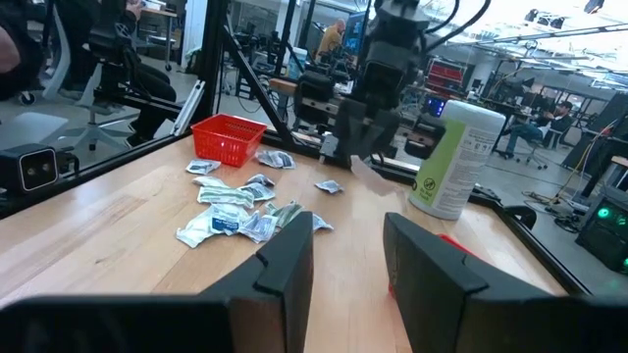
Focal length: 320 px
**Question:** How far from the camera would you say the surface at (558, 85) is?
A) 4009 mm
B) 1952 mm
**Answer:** A

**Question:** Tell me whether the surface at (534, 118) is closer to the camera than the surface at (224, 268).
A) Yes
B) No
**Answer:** B

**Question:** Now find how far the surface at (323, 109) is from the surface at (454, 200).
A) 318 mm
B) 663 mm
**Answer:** A

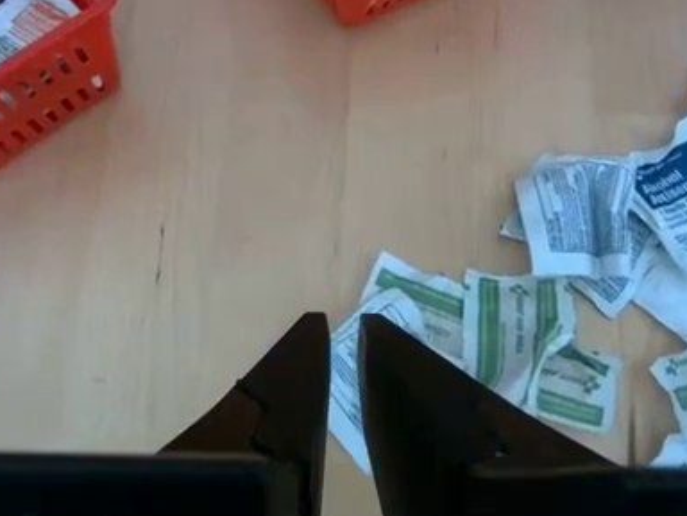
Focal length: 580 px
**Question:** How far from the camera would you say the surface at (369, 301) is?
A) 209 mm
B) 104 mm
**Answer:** A

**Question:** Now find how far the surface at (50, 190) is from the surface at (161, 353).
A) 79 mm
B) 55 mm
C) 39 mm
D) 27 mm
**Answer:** A

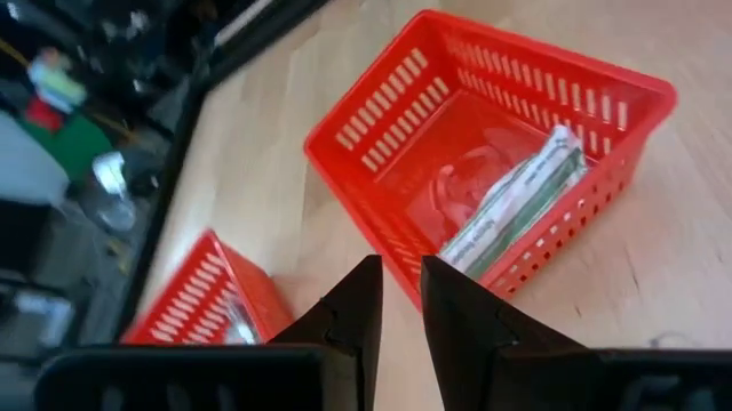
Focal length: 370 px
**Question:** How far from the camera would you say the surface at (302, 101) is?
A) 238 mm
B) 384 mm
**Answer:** B

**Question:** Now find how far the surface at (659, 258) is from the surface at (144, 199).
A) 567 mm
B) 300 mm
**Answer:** A

